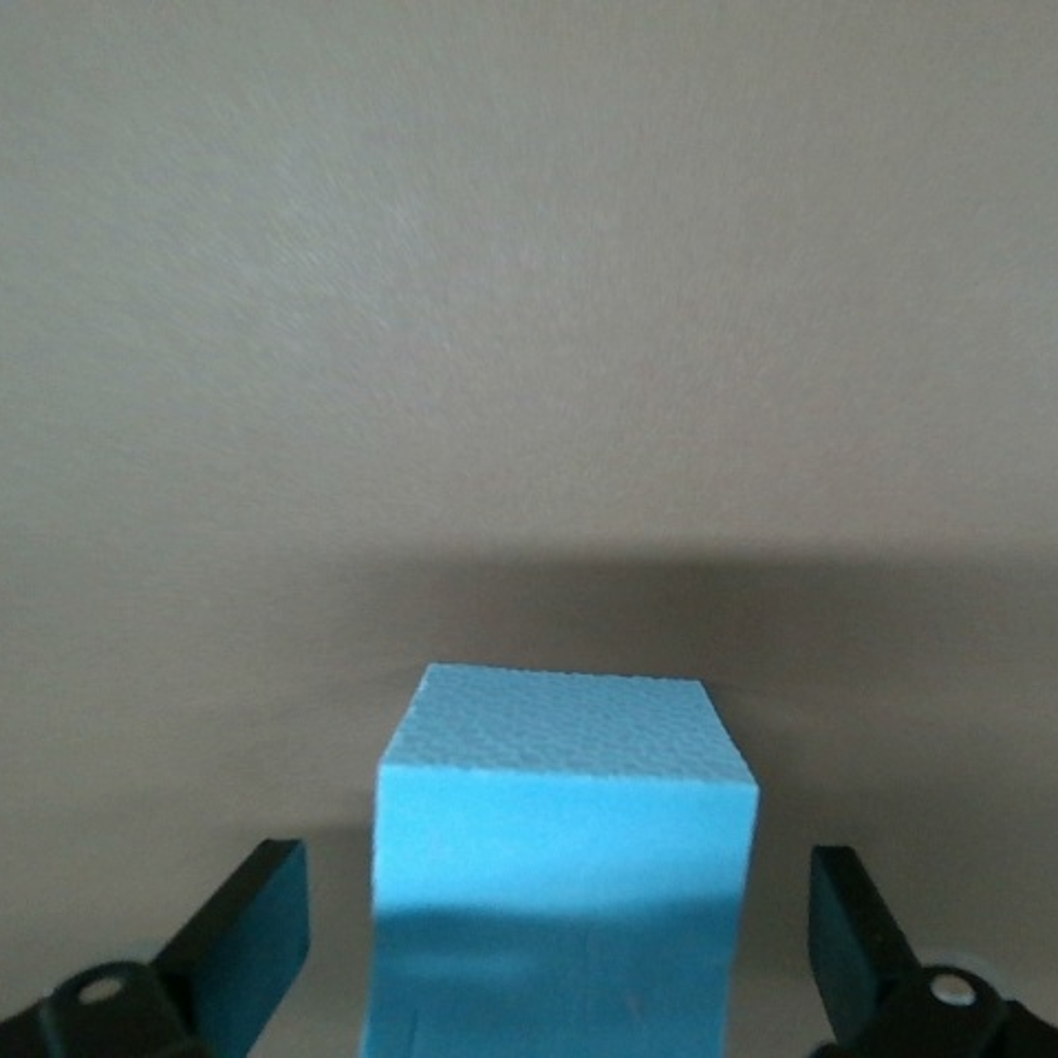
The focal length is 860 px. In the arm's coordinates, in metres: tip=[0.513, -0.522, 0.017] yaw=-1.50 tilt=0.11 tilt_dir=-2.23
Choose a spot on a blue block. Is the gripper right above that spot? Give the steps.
Blue block: at (558, 871)
Spot straight below the gripper: (561, 861)
Error right in the picture ≈ 0.000 m
Error up in the picture ≈ 0.016 m
Picture right, in the arm's axes = (cos(yaw), sin(yaw)) = (cos(-1.50), sin(-1.50)) = (0.071, -0.997)
Picture up, in the arm's axes = (-sin(yaw), cos(yaw)) = (0.997, 0.071)
Move = error right × picture right + error up × picture up = 0.000 × (0.071, -0.997) + 0.016 × (0.997, 0.071) = (0.016, 0.001) m
Target = tip + move = (0.513, -0.522) + (0.016, 0.001) = (0.529, -0.521) m
Distance to move = √(0.016² + 0.001²) = 0.016 m
Lined up (within 0.02 m)? 0.016 < 0.02, so yes
